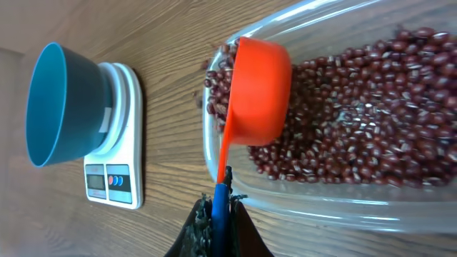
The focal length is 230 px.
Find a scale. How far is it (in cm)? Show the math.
Position in the image: (113, 172)
Edges: (112, 63), (113, 205)
Span in the image = sqrt((113 - 112)^2 + (205 - 63)^2) = 142 px
Real span ≈ 20.9 cm
Depth = focal length * real span / span in the image = 230 * 20.9 / 142 = 33.9 cm
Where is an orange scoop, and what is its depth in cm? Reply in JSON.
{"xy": [262, 67], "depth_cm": 10.9}
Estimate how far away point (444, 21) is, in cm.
14.8
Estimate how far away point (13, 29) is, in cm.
68.4
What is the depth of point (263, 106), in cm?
11.0
